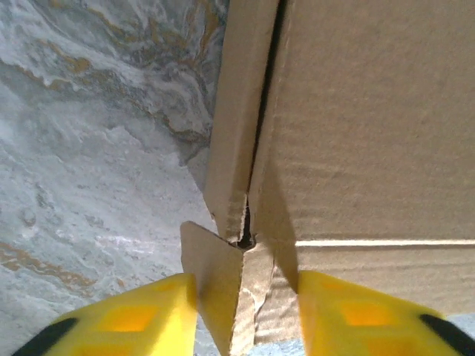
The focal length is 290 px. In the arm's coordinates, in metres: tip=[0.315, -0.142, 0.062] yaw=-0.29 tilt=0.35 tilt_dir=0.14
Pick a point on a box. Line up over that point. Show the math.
Box: at (342, 163)
Spot straight below the gripper: (245, 288)
Gap right in the image ≈ 0.026 m
Gap up in the image ≈ 0.041 m
Image right, in the arm's axes = (cos(yaw), sin(yaw)) = (cos(-0.29), sin(-0.29)) = (0.958, -0.286)
Image up, in the arm's axes = (-sin(yaw), cos(yaw)) = (0.286, 0.958)
Move = gap right × image right + gap up × image up = 0.026 × (0.958, -0.286) + 0.041 × (0.286, 0.958) = (0.037, 0.032) m
Target = tip + move = (0.315, -0.142) + (0.037, 0.032) = (0.352, -0.110) m
Length of the move = √(0.037² + 0.032²) = 0.049 m
Already lined up (within 0.02 m)? 0.049 ≥ 0.02, so no
